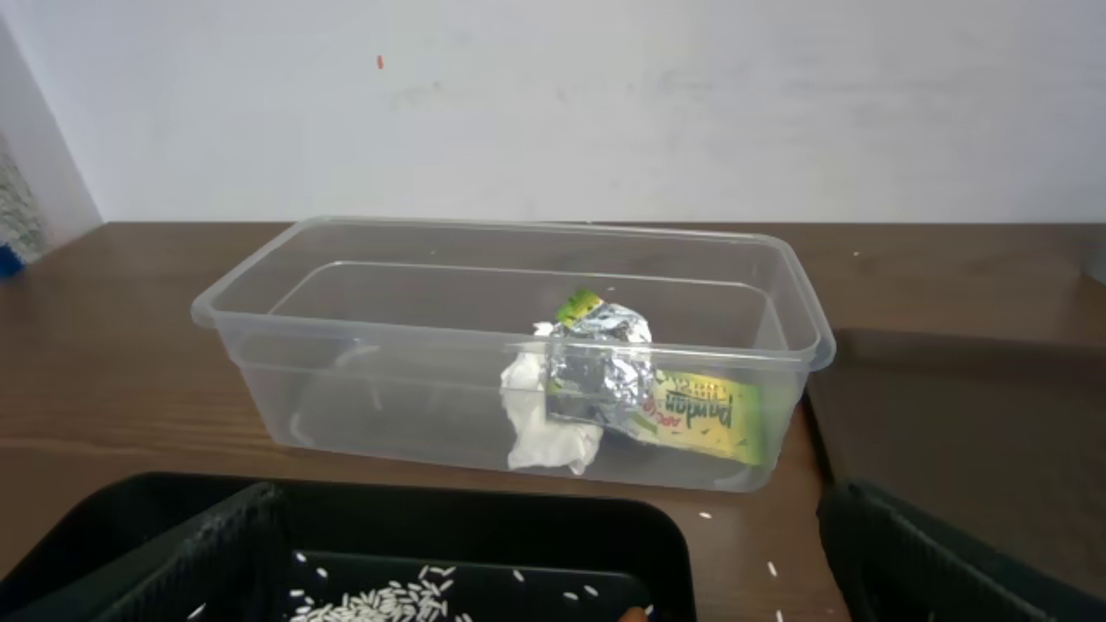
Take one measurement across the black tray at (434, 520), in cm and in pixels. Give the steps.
True size ≈ 27.0 cm
Edge pixels: (37, 546), (686, 546)
Size in pixels = 686 - 37 = 649 px
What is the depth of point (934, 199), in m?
0.591
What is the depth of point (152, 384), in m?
0.394
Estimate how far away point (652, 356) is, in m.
0.256
